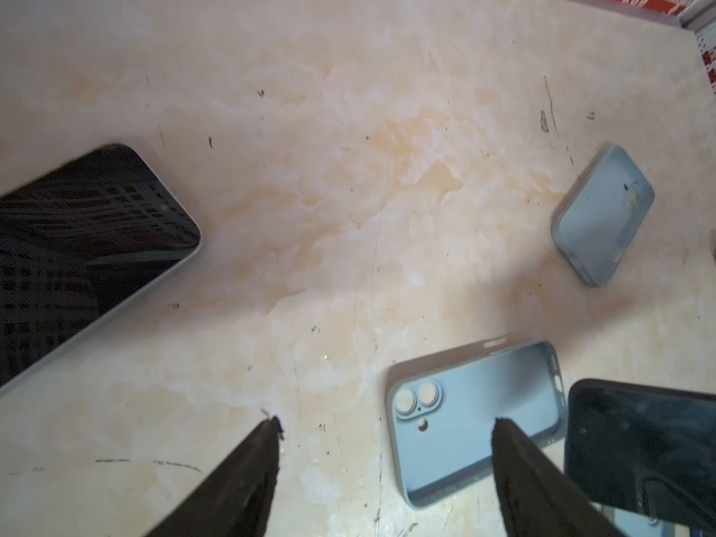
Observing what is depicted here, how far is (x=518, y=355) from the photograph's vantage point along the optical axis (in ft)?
0.768

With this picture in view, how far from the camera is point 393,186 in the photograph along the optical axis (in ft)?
0.741

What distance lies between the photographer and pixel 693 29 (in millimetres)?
432

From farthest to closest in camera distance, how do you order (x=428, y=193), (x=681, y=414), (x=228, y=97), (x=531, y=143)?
(x=531, y=143) → (x=428, y=193) → (x=228, y=97) → (x=681, y=414)

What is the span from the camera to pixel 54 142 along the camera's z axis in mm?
177

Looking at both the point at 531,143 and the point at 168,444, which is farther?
the point at 531,143

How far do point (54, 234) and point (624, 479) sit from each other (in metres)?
0.317

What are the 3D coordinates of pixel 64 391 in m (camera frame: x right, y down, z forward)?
(-0.141, 0.056, 0.162)

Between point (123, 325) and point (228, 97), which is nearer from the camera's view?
point (123, 325)

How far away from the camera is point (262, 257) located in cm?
19.5

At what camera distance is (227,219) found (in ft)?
0.634

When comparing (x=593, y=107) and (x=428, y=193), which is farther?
(x=593, y=107)

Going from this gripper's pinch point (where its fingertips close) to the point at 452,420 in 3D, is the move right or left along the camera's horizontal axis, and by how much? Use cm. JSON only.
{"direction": "right", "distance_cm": 5.9}

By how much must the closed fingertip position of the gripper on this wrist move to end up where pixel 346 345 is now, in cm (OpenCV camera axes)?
(-1.5, -0.3, 10.6)

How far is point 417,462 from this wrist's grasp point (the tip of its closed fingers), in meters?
0.131

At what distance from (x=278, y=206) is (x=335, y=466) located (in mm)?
156

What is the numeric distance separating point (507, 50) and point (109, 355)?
38.4 centimetres

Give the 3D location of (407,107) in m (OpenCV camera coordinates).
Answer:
(0.041, -0.122, 0.240)

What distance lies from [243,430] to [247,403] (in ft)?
0.044

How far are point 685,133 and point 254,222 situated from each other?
0.542 m

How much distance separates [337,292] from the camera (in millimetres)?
204

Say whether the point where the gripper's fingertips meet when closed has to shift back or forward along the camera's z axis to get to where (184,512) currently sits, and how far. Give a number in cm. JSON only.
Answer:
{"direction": "back", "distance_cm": 3.0}

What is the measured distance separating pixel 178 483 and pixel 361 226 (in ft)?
0.556

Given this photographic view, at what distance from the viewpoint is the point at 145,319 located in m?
0.175

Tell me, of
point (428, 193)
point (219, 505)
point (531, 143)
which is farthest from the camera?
point (531, 143)

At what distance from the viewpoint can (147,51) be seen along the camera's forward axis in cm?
19.6

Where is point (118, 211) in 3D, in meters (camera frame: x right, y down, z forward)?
(-0.124, -0.028, 0.171)
